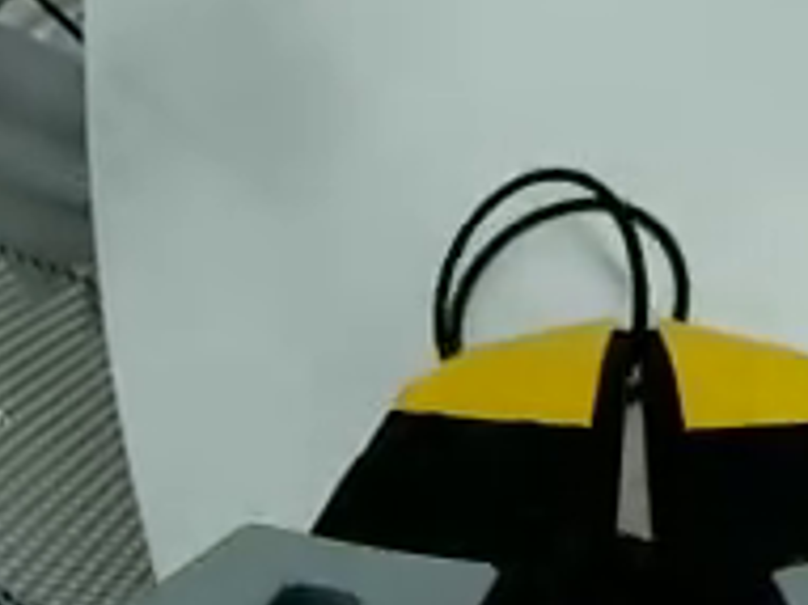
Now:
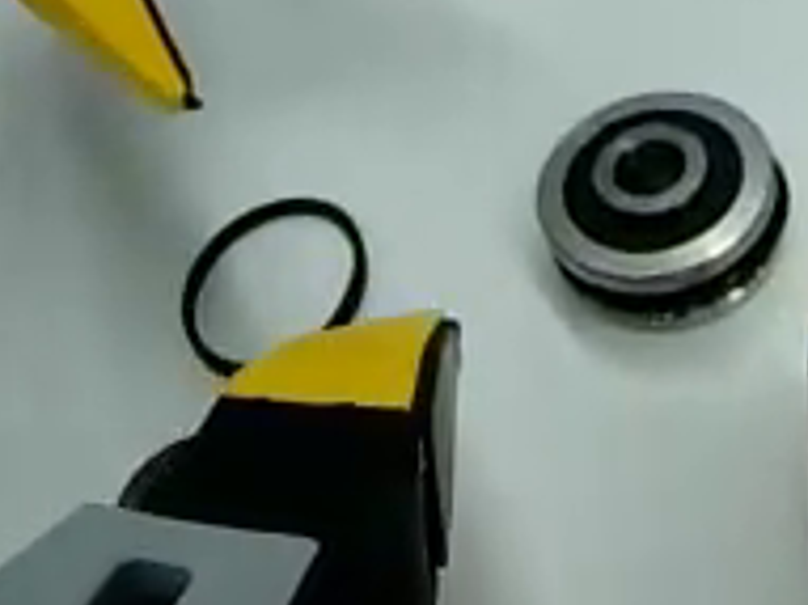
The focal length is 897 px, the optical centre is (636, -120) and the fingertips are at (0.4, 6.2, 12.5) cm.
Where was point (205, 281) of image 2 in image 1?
[464, 259]
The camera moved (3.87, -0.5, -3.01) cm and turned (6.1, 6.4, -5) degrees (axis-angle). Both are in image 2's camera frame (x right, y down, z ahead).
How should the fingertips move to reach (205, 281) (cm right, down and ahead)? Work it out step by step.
In image 1: (464, 259)
Lens distortion: too large to triangulate
Depth by eye ≈ 16.4 cm
Right of the camera ≈ -9.3 cm
Down from the camera ≈ 8.7 cm
From the fingertips = (right, down, depth) - fingertips = (-9.3, 8.7, 16.4) - (0.4, 6.2, 12.5) = (-9.7, 2.5, 3.9) cm
Between the fingers? no
